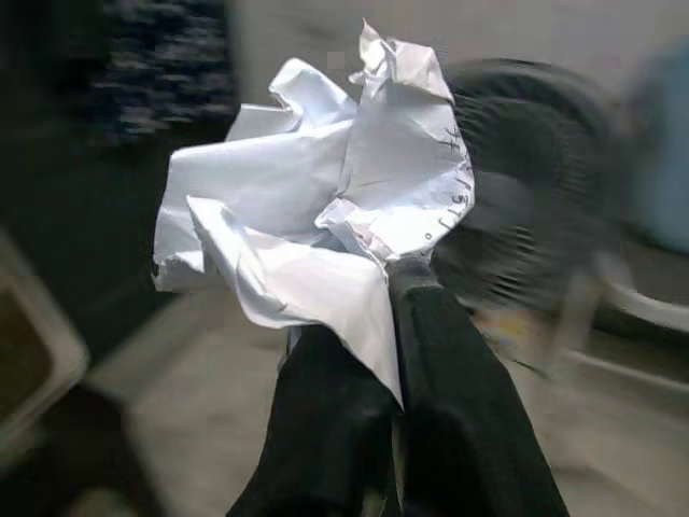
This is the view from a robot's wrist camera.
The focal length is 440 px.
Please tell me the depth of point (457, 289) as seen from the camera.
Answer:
20.0 in
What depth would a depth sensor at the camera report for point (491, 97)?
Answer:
16.7 in
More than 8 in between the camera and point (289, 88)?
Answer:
No
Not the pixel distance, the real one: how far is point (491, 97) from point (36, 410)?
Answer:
21.0 in
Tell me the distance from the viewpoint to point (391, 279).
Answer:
3.3 in
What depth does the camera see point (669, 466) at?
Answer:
35.2 in
